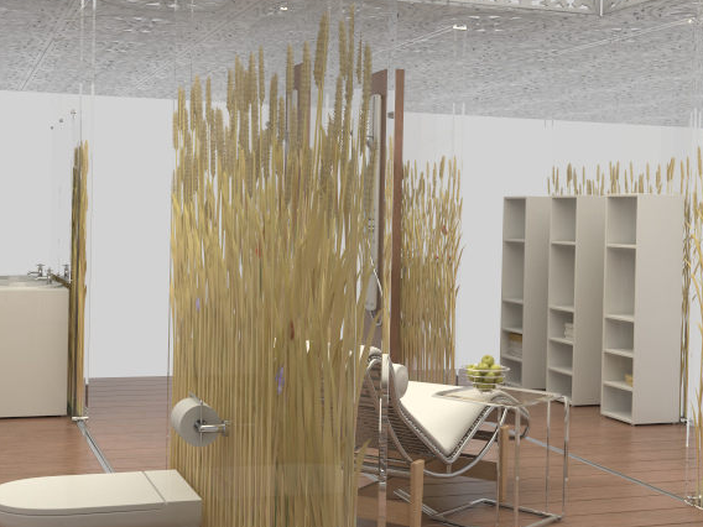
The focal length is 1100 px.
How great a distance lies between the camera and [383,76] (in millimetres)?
2157

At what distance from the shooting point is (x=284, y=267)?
2532mm

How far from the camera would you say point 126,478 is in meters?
3.51

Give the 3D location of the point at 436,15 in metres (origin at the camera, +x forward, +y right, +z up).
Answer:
(8.11, 0.63, 1.84)

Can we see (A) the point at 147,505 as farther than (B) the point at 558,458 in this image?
No

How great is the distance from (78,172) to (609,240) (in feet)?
11.4

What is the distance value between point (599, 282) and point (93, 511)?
17.2 feet

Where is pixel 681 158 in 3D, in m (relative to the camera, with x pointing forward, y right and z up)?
(7.16, 2.12, 0.68)

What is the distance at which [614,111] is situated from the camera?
786cm

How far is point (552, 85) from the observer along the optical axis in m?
8.64

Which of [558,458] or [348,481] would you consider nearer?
[348,481]

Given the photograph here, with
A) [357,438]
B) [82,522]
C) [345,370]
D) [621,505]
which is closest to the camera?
[345,370]

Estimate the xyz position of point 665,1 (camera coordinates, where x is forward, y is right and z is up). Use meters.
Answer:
(7.48, 2.12, 1.78)

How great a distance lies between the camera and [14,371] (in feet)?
21.9

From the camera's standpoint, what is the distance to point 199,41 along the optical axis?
11.1 feet

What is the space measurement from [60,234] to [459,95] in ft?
9.42

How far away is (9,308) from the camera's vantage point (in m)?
6.65

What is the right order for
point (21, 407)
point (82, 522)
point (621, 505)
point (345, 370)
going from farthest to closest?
point (21, 407)
point (621, 505)
point (82, 522)
point (345, 370)

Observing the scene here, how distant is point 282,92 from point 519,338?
6.24 meters

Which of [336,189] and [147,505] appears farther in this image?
[147,505]

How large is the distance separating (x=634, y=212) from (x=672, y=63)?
3.28ft

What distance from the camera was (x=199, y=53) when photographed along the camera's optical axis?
11.1 ft

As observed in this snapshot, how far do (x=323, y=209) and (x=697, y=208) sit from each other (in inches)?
127
